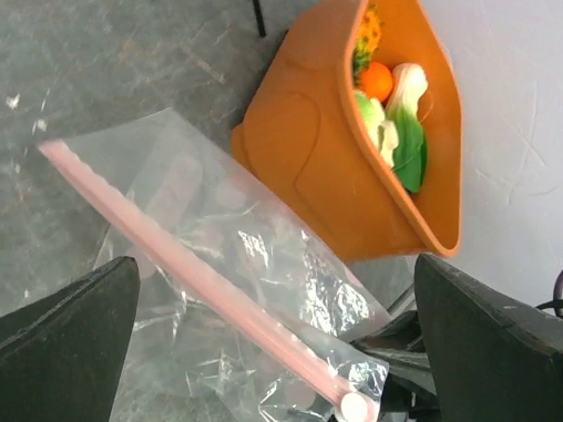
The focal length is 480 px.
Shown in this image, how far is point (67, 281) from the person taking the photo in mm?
353

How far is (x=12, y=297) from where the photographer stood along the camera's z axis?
0.321 meters

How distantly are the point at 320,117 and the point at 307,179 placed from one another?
71 mm

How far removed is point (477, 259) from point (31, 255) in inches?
28.12

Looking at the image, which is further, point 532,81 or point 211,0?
point 532,81

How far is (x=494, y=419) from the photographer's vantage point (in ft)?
0.309

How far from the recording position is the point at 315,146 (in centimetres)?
46.2

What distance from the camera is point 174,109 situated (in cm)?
48.1

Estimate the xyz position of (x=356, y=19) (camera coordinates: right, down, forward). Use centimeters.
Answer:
(7.5, -19.2, 47.5)

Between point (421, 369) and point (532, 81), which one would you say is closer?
point (421, 369)

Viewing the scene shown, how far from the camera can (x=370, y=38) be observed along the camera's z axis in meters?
0.645

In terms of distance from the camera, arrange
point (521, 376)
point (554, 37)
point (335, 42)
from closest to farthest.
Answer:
1. point (521, 376)
2. point (335, 42)
3. point (554, 37)

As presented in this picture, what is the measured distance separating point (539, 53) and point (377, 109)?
345 mm

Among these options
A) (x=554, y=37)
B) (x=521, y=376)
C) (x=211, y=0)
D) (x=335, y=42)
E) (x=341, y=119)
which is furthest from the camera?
(x=554, y=37)

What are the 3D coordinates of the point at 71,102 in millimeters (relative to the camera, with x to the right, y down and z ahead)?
(-172, -89, 389)

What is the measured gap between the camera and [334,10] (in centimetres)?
55.7

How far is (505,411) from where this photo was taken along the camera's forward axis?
8.9 cm

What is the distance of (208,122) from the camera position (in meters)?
0.518

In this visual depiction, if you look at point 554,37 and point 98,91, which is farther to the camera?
point 554,37

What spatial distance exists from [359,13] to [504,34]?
0.368m

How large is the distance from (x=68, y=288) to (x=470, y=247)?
0.810m

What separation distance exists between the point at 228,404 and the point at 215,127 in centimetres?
28.3

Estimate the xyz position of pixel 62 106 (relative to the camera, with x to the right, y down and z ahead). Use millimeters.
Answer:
(-176, -84, 382)
